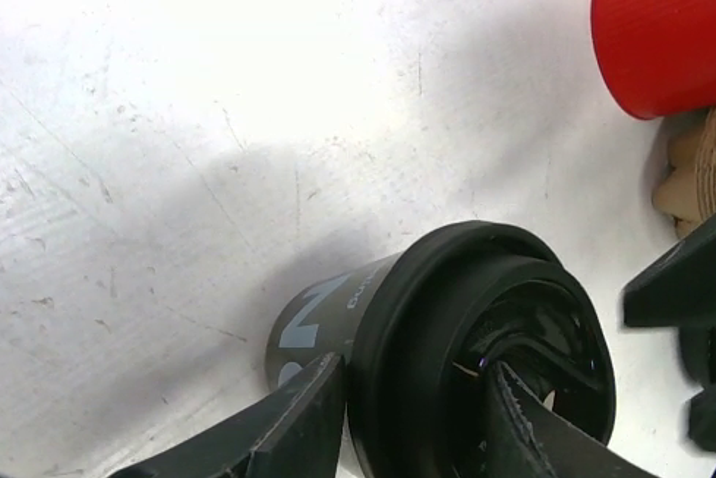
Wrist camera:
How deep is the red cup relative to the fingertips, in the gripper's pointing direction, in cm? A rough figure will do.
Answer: 23 cm
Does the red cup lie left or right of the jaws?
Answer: Right
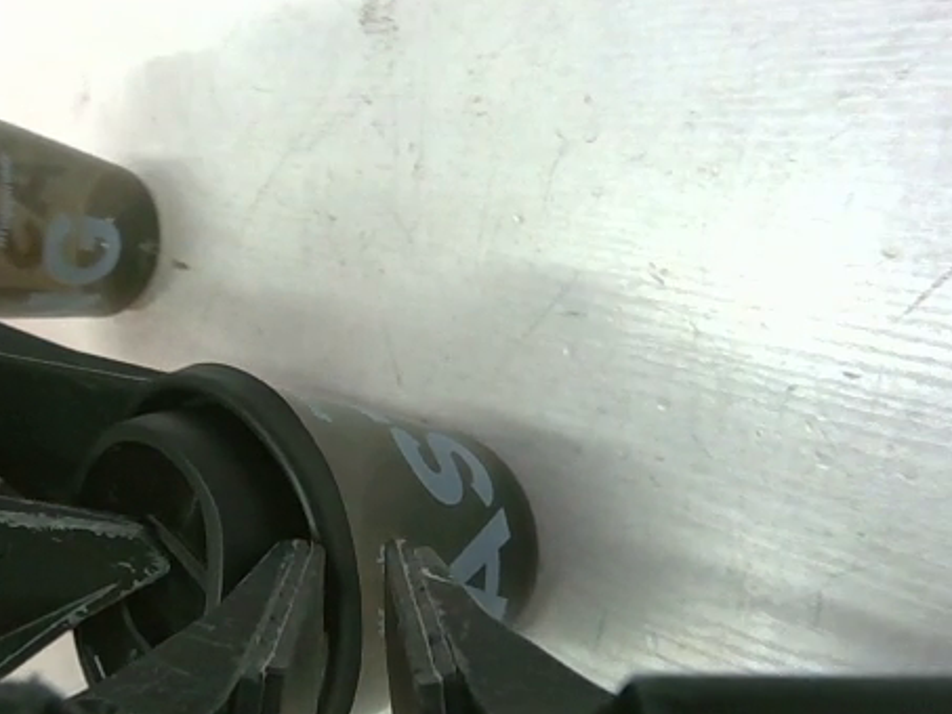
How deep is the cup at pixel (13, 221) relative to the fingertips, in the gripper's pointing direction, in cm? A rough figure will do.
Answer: 16 cm
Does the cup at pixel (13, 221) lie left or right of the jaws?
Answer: Left
